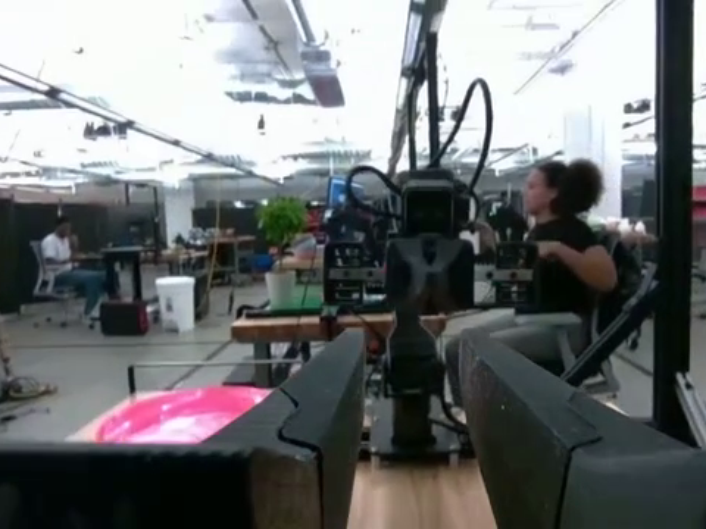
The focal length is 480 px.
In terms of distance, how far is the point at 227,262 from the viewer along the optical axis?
221.30 inches

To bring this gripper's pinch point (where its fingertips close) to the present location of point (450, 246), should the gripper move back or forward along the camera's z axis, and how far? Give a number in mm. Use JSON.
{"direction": "forward", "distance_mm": 288}

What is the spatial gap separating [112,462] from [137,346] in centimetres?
499.9

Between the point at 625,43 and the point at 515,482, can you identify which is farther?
the point at 625,43

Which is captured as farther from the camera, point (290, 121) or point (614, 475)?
point (290, 121)

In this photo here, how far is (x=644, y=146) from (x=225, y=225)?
4524mm

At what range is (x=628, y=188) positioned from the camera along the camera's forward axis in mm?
4607

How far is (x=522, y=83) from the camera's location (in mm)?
4896

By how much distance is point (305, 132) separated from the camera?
17.630ft

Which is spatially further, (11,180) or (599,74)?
(11,180)

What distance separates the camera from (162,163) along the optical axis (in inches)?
216.61

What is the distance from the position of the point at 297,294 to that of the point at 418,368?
4.925 ft

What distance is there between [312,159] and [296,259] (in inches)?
131.40

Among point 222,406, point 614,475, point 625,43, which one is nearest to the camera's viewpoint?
point 614,475

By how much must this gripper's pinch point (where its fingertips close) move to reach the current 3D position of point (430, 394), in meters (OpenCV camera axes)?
(0.096, 0.167, 0.569)

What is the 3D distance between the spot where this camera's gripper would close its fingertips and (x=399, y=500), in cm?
53.7

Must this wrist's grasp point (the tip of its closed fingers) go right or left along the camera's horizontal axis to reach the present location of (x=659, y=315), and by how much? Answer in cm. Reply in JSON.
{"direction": "right", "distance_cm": 40.8}

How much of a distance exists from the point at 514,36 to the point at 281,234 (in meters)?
3.508

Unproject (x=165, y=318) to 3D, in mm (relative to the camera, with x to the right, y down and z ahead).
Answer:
(-1941, 557, 5019)

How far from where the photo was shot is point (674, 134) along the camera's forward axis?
60.9 cm

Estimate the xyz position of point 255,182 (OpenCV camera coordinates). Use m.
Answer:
(-1.118, -0.938, 5.535)

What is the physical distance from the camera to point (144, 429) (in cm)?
43.8

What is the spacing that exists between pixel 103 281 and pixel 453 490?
5.684 m

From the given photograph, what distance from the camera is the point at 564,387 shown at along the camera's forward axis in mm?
73

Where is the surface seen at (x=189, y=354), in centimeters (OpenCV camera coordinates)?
(-138.0, 76.4, 407.2)

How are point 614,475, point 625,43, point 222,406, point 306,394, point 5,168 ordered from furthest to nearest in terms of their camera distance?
point 5,168 → point 625,43 → point 222,406 → point 306,394 → point 614,475

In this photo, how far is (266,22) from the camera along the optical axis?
4.354 metres
